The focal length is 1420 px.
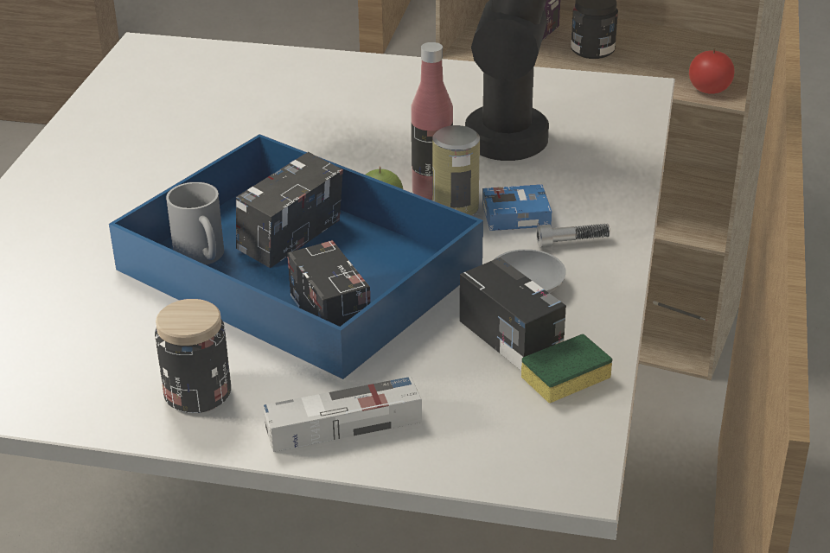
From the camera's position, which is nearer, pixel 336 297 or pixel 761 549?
pixel 761 549

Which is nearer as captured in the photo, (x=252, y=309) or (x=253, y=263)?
(x=252, y=309)

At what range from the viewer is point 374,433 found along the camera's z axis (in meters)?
1.66

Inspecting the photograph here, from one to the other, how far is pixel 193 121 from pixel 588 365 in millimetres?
879

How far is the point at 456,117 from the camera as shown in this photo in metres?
2.28

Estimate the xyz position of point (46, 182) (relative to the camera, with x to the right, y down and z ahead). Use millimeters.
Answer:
(-553, -141, 2125)

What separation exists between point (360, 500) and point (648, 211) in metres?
0.69

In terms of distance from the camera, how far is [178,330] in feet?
5.34

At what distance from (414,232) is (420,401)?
0.39 meters

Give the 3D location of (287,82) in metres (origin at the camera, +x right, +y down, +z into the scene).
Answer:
(-0.214, -0.326, 2.383)

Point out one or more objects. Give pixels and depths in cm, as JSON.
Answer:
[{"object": "box", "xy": [510, 310], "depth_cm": 172.2}]

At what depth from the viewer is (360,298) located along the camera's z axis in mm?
1775

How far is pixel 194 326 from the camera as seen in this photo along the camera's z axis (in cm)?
163.4

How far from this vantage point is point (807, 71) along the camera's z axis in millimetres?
4142

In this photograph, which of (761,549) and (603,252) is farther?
(603,252)

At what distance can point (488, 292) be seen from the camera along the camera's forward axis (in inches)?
69.04

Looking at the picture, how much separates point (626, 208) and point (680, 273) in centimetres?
123.2

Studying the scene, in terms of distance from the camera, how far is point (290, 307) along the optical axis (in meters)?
1.73
